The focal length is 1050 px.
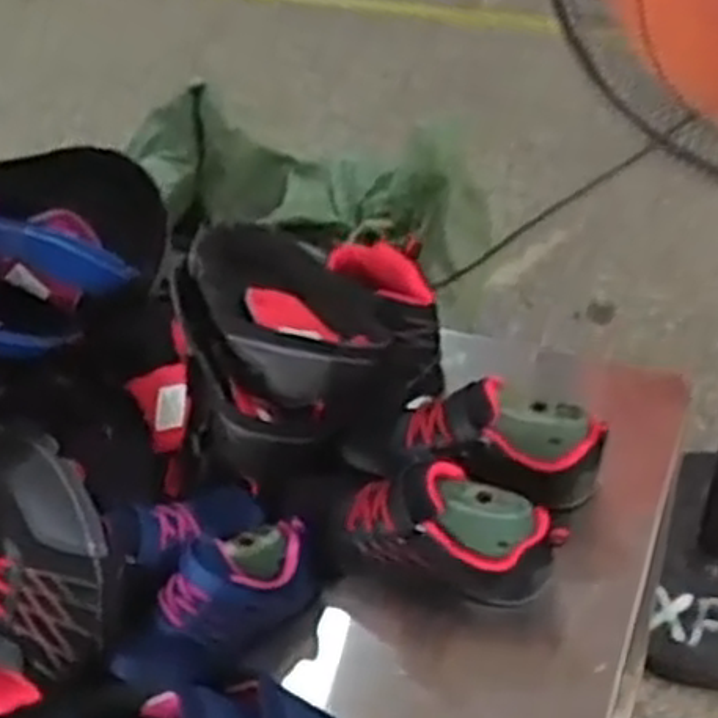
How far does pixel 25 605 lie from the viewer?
2.199 feet

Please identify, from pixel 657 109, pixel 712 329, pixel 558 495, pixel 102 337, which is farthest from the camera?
pixel 712 329

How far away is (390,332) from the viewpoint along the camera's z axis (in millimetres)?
855

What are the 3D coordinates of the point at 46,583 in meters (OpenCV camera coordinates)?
(-0.201, 0.145, 0.675)

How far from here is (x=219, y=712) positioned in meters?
0.55

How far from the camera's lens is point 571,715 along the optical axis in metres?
0.66

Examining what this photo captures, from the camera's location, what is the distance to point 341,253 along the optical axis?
0.90 meters

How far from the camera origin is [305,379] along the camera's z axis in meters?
0.76

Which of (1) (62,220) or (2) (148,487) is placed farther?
(1) (62,220)

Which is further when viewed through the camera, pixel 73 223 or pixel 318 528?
pixel 73 223

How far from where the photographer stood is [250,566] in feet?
2.31

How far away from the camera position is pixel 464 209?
1379 mm

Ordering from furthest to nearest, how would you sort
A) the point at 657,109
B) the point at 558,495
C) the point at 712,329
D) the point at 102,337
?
1. the point at 712,329
2. the point at 657,109
3. the point at 102,337
4. the point at 558,495

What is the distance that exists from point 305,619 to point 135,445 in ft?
0.67

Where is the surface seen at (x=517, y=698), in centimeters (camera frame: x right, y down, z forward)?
(10.4, 22.2, 66.7)

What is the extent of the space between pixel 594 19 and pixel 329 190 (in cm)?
76.0

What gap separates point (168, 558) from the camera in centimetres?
71.4

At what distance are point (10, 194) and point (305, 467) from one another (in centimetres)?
34.9

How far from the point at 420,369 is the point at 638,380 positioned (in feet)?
0.62

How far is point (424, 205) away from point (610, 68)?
0.43m

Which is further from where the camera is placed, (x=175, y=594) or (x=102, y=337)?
(x=102, y=337)

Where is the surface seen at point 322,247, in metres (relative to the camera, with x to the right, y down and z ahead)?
(-0.049, -0.152, 1.489)

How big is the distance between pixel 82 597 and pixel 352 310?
0.33 m
